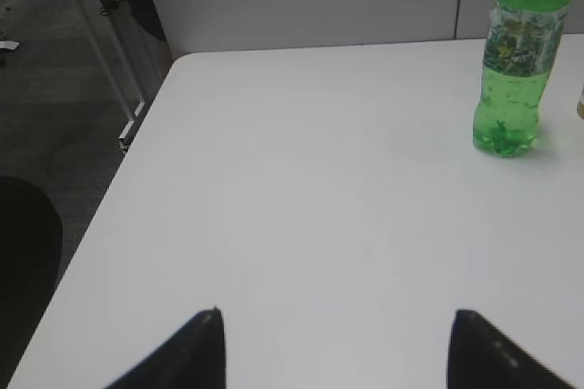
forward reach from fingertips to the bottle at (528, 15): 29.3 cm.
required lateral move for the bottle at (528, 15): Right.
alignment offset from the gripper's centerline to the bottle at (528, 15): Right: 14.4 cm / up: 8.2 cm.
